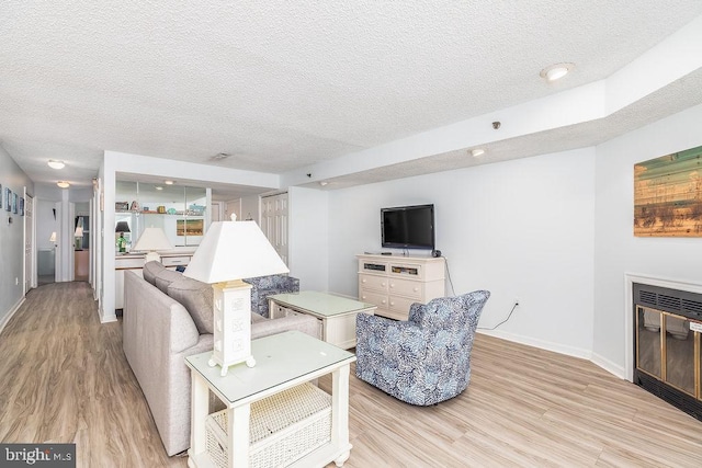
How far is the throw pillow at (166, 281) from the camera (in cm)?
248.2
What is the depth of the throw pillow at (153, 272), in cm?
295.4
